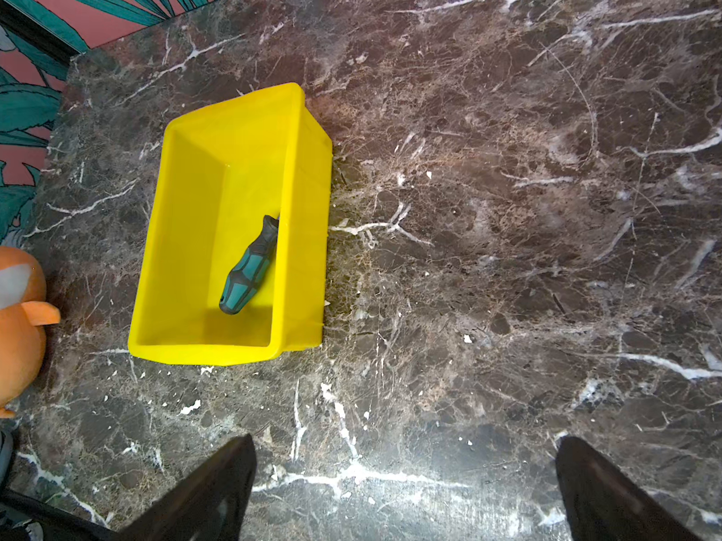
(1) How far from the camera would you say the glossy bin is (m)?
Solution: 0.366 m
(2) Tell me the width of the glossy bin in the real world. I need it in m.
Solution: 0.172 m
